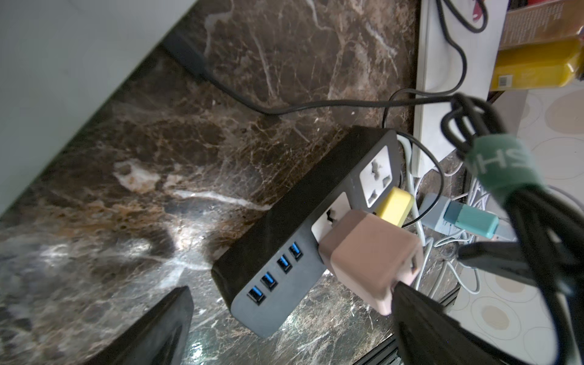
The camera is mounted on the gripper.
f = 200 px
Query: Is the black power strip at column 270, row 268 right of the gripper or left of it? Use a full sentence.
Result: Horizontally, the black power strip at column 270, row 268 is offset from the gripper to the left.
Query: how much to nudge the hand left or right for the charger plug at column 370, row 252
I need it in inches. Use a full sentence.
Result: The left-right offset of the charger plug at column 370, row 252 with respect to the end effector is 1.7 in to the right.
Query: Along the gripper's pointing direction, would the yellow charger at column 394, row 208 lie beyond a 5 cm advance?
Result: yes
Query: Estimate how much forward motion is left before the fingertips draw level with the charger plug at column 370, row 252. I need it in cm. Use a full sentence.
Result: Along where the gripper points, the separation between its tips and the charger plug at column 370, row 252 is 2.1 cm.
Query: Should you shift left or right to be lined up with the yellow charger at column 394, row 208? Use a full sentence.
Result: In the photo, the yellow charger at column 394, row 208 is found to the right of the gripper.
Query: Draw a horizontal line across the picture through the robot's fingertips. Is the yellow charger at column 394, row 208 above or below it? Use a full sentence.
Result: The yellow charger at column 394, row 208 appears above the robot's fingertips in the picture.
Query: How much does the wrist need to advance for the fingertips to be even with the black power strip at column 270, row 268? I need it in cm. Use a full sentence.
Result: The forward distance from the fingertips along the gripper's pointing direction to the black power strip at column 270, row 268 is 1.9 cm.
